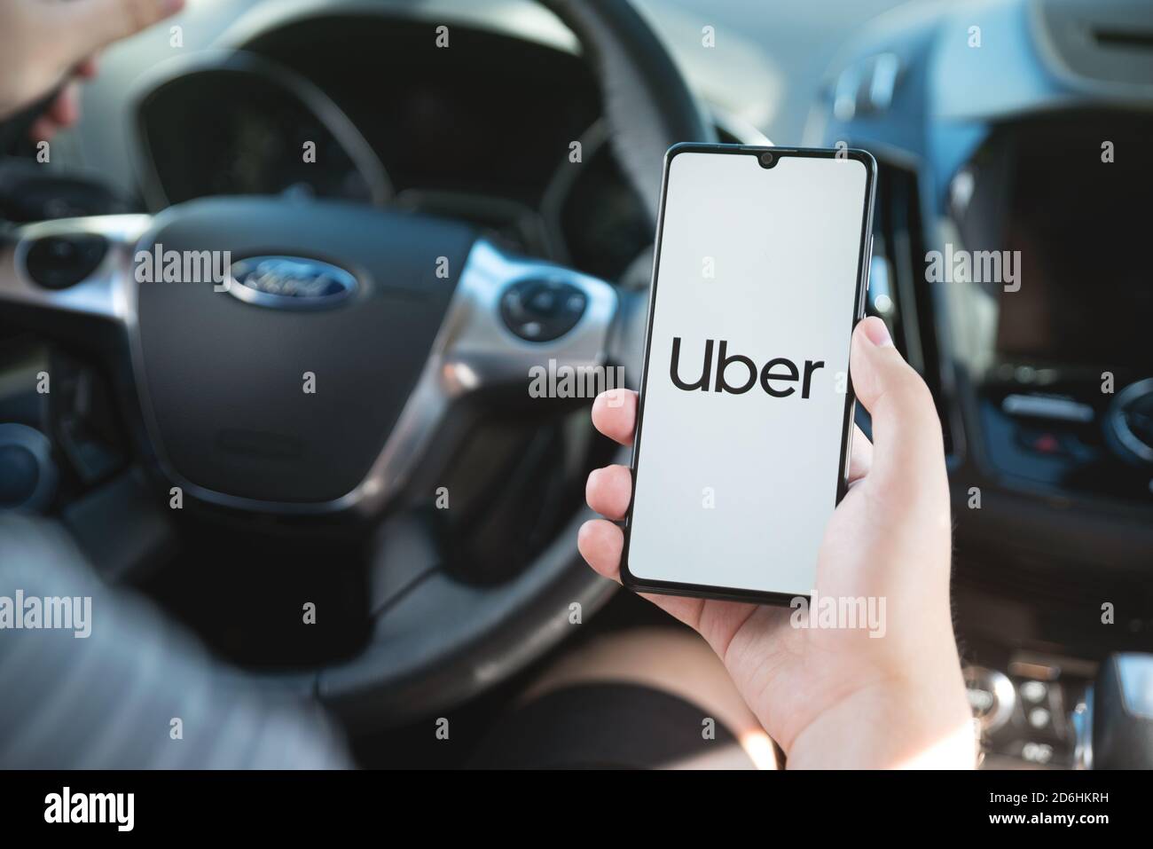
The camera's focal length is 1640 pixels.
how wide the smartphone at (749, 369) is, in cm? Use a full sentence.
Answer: The width of the smartphone at (749, 369) is 7.0 cm.
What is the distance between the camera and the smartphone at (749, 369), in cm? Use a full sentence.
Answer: Measured from the camera, the smartphone at (749, 369) is 55.5 cm away.
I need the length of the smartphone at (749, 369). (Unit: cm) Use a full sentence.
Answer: The maximum extent of the smartphone at (749, 369) is roughly 15.4 cm.
